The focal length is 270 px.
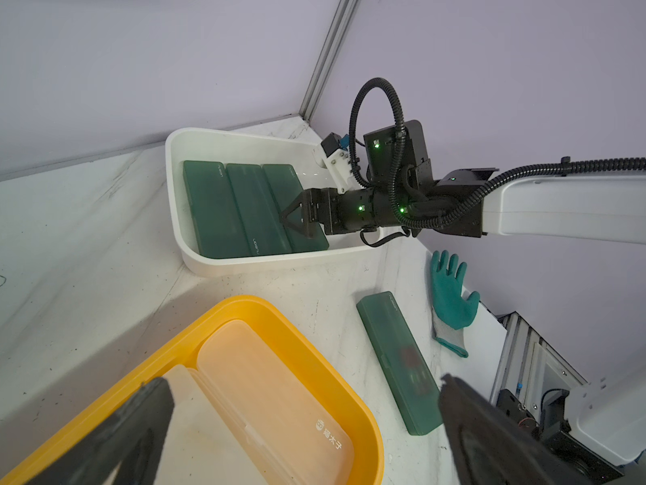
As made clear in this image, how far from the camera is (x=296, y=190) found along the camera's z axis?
1.752 feet

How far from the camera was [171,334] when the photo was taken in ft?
1.113

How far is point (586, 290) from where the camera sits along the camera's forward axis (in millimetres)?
574

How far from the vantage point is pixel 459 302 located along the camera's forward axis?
0.586 metres

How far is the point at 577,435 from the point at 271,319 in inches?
14.87

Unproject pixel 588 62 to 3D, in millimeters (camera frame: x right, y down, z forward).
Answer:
(417, -264, 444)

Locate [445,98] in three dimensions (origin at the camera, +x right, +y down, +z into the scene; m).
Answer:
(0.257, -0.284, 0.581)

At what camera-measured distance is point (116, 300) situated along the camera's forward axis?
0.330m

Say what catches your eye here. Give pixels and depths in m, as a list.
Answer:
- teal glove (451, 294): 0.590 m

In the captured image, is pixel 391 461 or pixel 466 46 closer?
pixel 391 461

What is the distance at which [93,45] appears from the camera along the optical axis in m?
0.344

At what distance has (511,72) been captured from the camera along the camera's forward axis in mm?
503

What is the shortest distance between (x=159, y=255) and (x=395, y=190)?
0.338 meters

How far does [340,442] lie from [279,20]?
667 mm

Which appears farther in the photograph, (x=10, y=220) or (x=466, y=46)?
(x=466, y=46)

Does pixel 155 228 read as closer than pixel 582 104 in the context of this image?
Yes

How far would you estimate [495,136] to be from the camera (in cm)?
55.6

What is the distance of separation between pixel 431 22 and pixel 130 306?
0.698 m
